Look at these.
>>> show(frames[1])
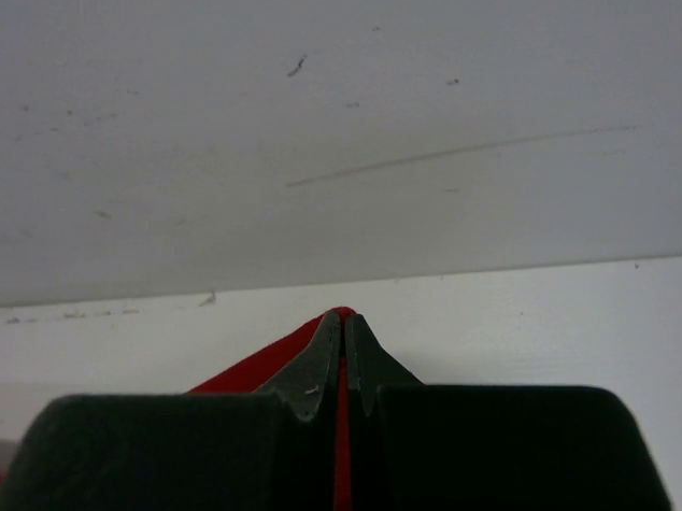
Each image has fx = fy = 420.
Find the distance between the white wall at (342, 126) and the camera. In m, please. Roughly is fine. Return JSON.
{"estimate_m": 0.20}
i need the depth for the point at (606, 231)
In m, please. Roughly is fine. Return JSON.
{"estimate_m": 0.27}
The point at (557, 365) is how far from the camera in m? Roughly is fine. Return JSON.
{"estimate_m": 0.29}
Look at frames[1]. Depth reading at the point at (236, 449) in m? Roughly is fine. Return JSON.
{"estimate_m": 0.03}
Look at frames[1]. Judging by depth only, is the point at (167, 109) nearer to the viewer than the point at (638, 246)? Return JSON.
{"estimate": true}
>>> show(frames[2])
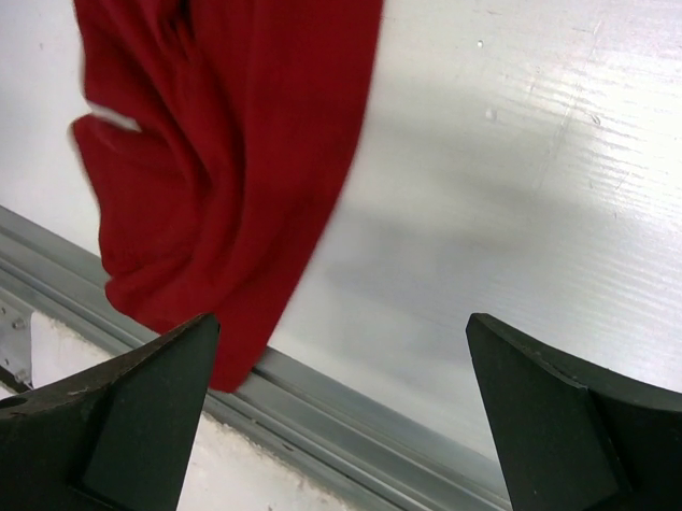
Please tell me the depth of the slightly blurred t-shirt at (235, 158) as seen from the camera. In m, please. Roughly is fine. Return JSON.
{"estimate_m": 0.25}
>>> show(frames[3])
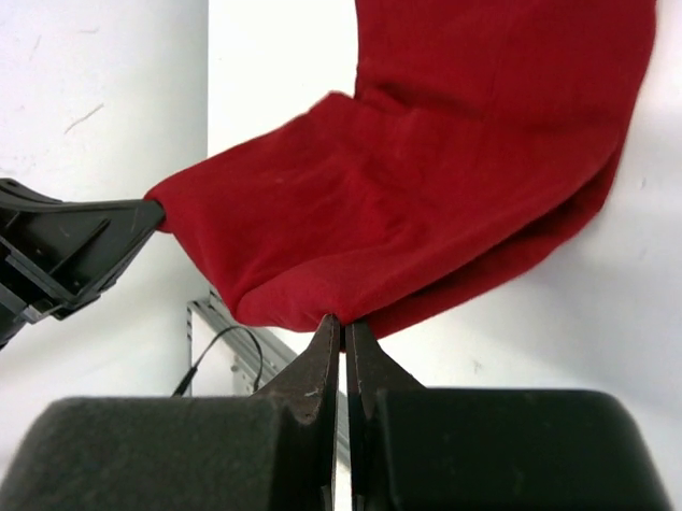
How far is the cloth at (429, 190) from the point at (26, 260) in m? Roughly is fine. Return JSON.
{"estimate_m": 0.27}
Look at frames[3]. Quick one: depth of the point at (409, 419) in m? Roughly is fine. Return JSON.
{"estimate_m": 0.03}
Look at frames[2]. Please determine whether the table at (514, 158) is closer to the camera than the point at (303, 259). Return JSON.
{"estimate": true}
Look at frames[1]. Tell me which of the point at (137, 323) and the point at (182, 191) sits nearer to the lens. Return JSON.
{"estimate": "point at (182, 191)"}
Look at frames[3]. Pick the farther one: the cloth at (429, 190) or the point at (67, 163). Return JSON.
{"estimate": "point at (67, 163)"}
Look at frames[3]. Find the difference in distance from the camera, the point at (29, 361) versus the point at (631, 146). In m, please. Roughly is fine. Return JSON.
{"estimate_m": 0.51}
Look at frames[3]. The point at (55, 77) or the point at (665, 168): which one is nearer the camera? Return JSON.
{"estimate": "point at (665, 168)"}
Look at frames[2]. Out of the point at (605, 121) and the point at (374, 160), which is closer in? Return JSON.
{"estimate": "point at (605, 121)"}
